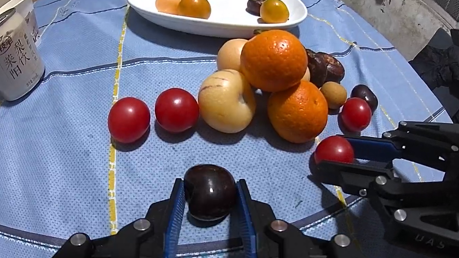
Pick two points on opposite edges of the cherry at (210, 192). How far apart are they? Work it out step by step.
True span ≈ 3.2 cm
Opposite edges: (208, 164), (213, 222)
Apparent span = √((213 - 208)² + (222 - 164)²) = 58 px
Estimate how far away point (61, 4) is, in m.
0.307
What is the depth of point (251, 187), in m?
0.134
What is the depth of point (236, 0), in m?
0.291
